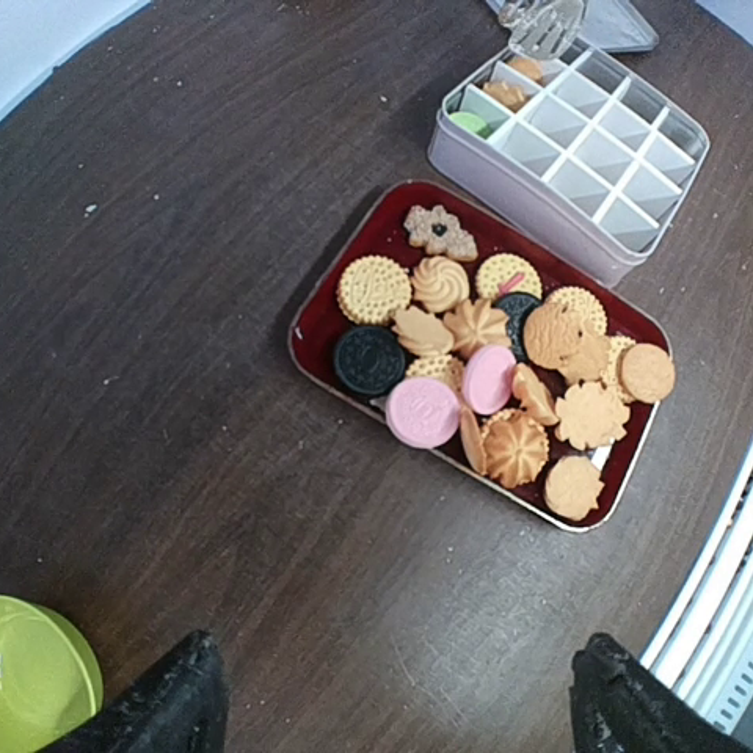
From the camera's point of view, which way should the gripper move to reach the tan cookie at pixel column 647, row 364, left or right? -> right
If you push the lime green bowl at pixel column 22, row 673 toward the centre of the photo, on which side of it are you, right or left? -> left
